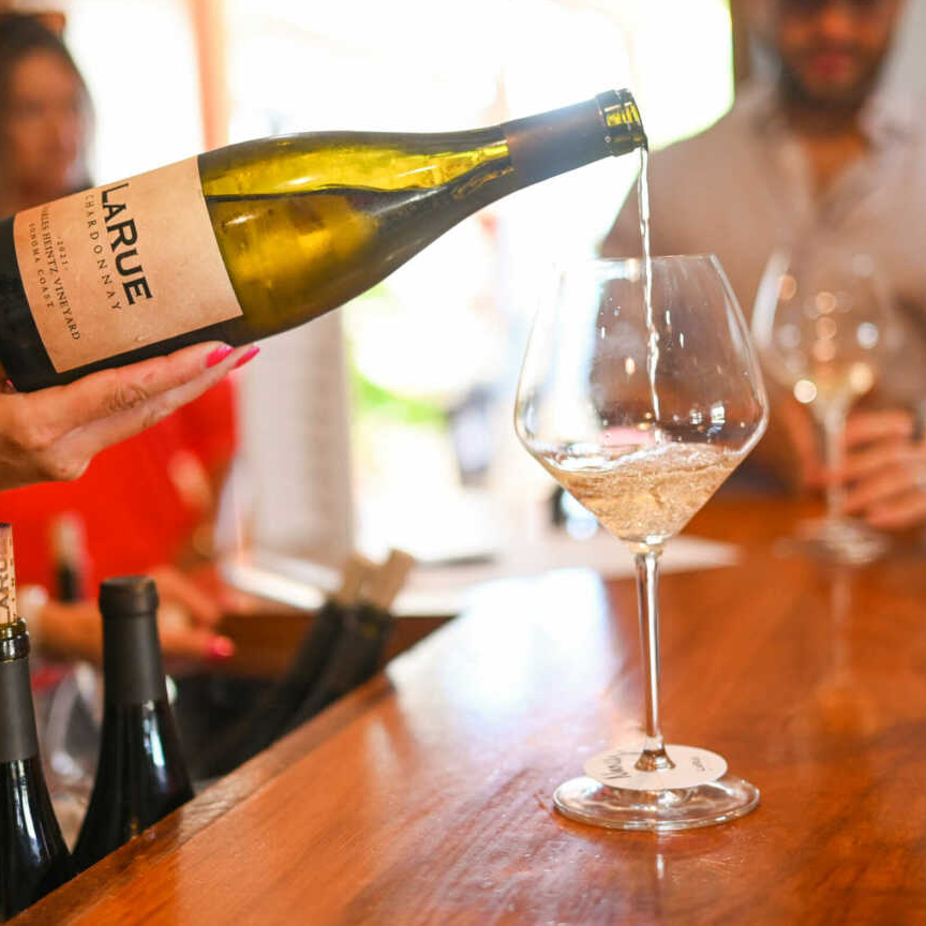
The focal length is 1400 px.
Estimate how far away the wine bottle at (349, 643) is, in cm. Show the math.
Edge pixels: (356, 557), (295, 728)
Actual span ≈ 12.4 cm
Span in the image = √((356 − 295)² + (728 − 557)²) = 182 px
Distance = focal length × actual span / span in the image = 1400 × 12.4 / 182 = 95.4 cm
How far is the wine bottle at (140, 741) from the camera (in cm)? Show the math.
Edge pixels: (124, 576), (94, 865)
Actual span ≈ 15.2 cm
Span in the image = √((124 − 94)² + (865 − 576)²) = 291 px
Distance = focal length × actual span / span in the image = 1400 × 15.2 / 291 = 73.1 cm
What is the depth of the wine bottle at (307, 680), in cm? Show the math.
Edge pixels: (370, 581), (202, 764)
Actual span ≈ 17.4 cm
Span in the image = √((370 − 202)² + (764 − 581)²) = 248 px
Distance = focal length × actual span / span in the image = 1400 × 17.4 / 248 = 98.2 cm
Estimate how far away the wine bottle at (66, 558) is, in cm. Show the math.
Edge pixels: (66, 512), (72, 603)
Actual span ≈ 9.9 cm
Span in the image = √((72 − 66)² + (603 − 512)²) = 91 px
Distance = focal length × actual span / span in the image = 1400 × 9.9 / 91 = 152.3 cm
